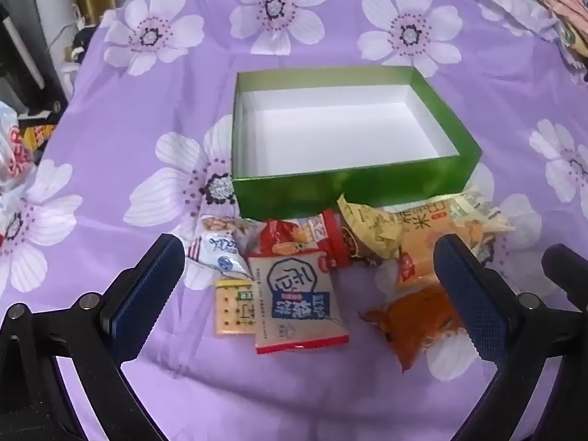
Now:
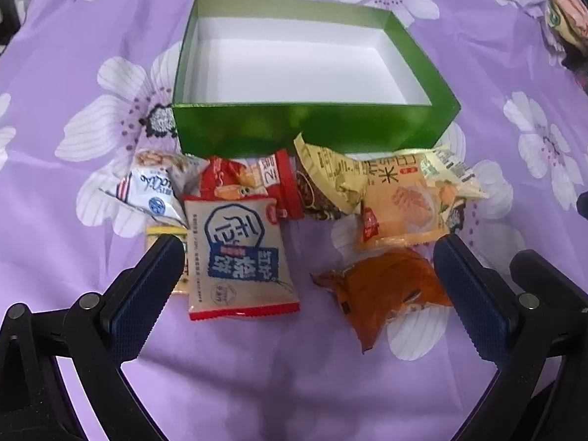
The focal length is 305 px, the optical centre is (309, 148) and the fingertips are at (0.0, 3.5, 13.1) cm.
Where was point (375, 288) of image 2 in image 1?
[412, 318]
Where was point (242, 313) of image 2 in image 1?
[300, 346]
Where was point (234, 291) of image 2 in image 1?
[294, 329]
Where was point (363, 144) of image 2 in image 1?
[399, 195]
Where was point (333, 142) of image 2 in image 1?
[372, 198]
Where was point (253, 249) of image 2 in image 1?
[308, 294]
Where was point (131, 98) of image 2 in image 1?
[189, 170]
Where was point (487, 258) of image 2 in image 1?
[517, 285]
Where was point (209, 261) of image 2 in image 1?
[272, 305]
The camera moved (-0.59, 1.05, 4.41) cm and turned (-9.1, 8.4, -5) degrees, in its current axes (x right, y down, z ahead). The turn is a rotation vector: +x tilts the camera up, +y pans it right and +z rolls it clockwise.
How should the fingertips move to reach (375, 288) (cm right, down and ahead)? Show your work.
Same point in image 1: (412, 318)
Lens distortion: too large to triangulate
Estimated depth ≈ 17.7 cm
Right of the camera ≈ 4.2 cm
Down from the camera ≈ 9.0 cm
Offset = (right, down, depth) − fingertips = (4.2, 9.0, 17.7) − (0.0, 3.5, 13.1) = (4.2, 5.5, 4.6) cm
Would closing now pinch that exact spot? no
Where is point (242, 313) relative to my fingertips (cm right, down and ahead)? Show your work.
Same point in image 1: (300, 346)
Lens distortion: too large to triangulate
Estimated depth ≈ 17.0 cm
Right of the camera ≈ -4.3 cm
Down from the camera ≈ 10.5 cm
Offset = (right, down, depth) − fingertips = (-4.3, 10.5, 17.0) − (0.0, 3.5, 13.1) = (-4.3, 7.0, 3.9) cm
Would closing now pinch that exact spot? no
